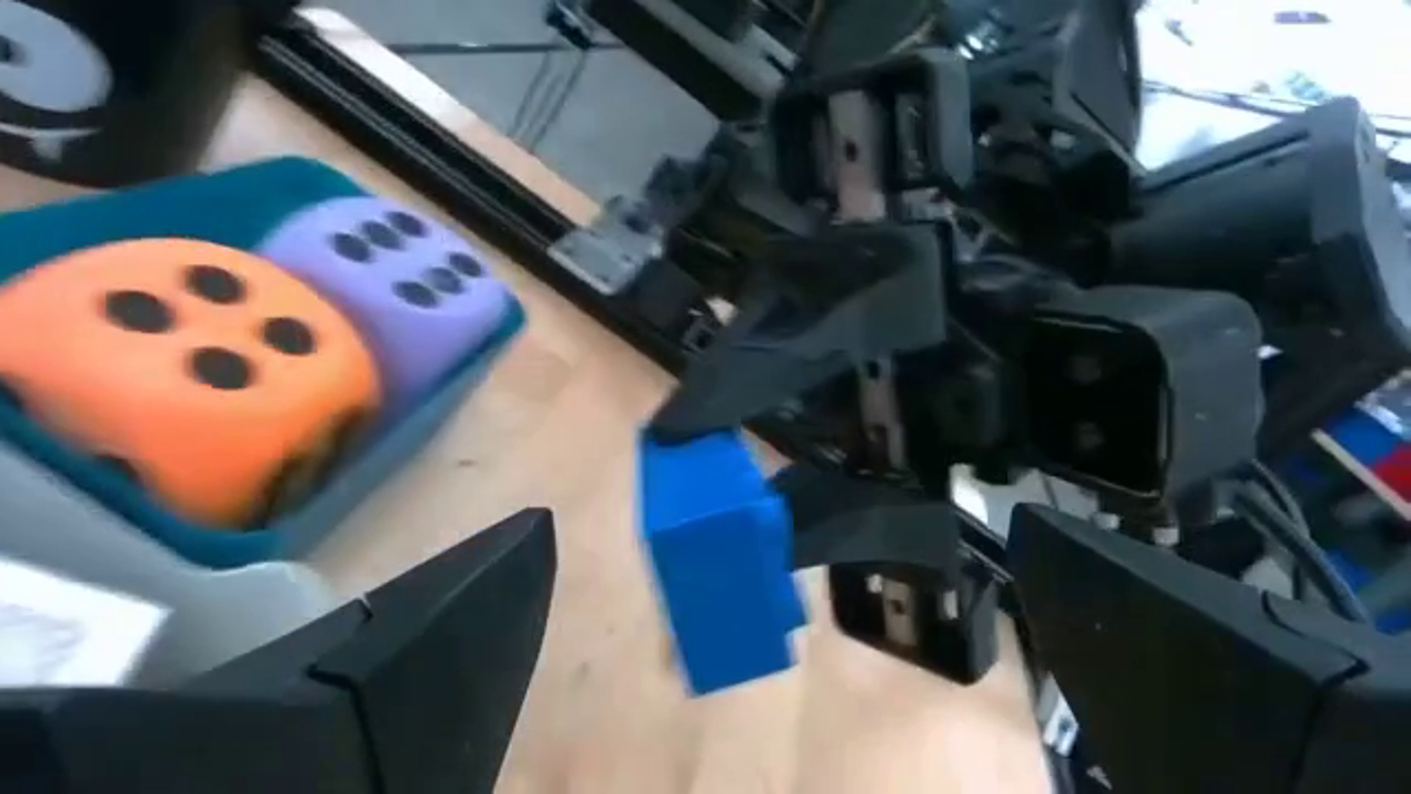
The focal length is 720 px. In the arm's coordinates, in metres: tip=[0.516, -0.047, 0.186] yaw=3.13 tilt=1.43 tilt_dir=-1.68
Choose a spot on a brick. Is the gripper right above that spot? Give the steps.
Brick: pixel (717, 550)
Where the gripper would land: below the image
Gap right in the image ≈ -0.001 m
Gap up in the image ≈ 0.009 m
Image right, in the arm's axes = (cos(yaw), sin(yaw)) = (cos(3.13), sin(3.13)) = (-1.000, 0.012)
Image up, in the arm's axes = (-sin(yaw), cos(yaw)) = (-0.012, -1.000)
Move = gap right × image right + gap up × image up = -0.001 × (-1.000, 0.012) + 0.009 × (-0.012, -1.000) = (0.001, -0.009) m
New position = tip + move = (0.516, -0.047) + (0.001, -0.009) = (0.517, -0.056) m
Distance to move = √(0.001² + (-0.009)²) = 0.009 m
Lined up (within 0.02 m)? 0.009 < 0.02, so yes
